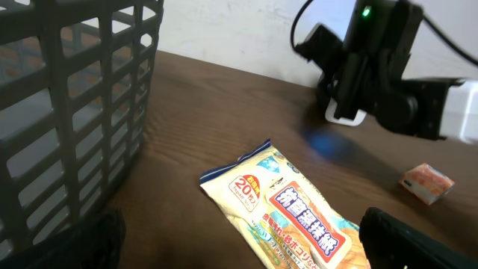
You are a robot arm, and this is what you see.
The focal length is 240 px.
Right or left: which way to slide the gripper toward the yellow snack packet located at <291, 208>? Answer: right
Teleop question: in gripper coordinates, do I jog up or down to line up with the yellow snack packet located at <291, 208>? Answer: down
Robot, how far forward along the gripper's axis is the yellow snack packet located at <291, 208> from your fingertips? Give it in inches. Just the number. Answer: 5.3
